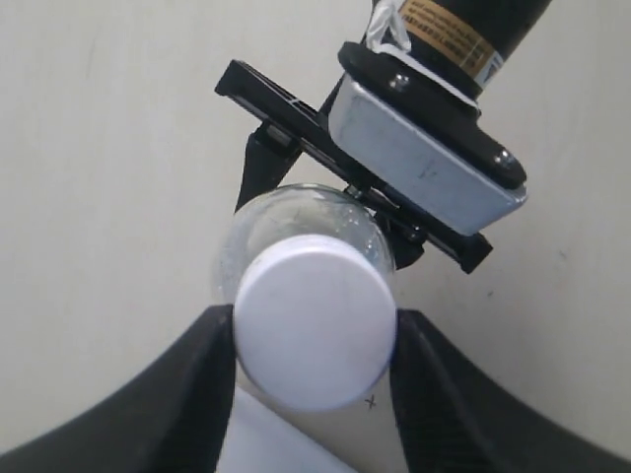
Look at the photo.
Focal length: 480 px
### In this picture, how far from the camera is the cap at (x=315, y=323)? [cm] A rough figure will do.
About 11cm.

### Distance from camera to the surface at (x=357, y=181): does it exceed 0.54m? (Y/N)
N.

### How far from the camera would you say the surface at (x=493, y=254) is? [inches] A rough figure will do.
About 13in.

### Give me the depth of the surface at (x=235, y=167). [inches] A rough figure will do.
About 14in.

